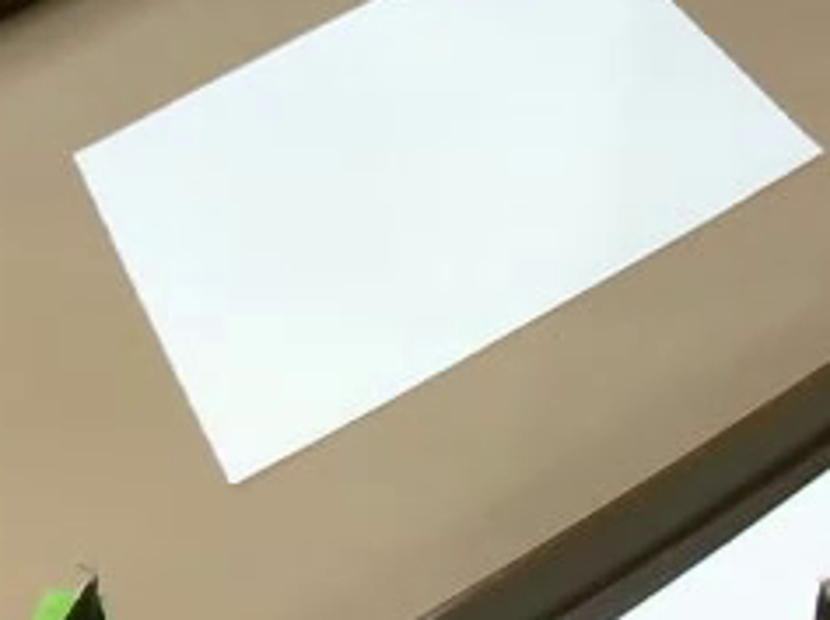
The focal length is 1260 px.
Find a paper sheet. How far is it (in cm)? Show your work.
Pixel: (464, 152)
Opposite edges: (152, 321), (694, 28)
Size in the image = √((694 − 152)² + (321 − 28)²) = 616 px
Physical size ≈ 29.1 cm
Depth = focal length × physical size / size in the image = 1260 × 29.1 / 616 = 59.5 cm
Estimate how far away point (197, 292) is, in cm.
55.6
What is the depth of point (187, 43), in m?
0.648
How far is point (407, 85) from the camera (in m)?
0.607
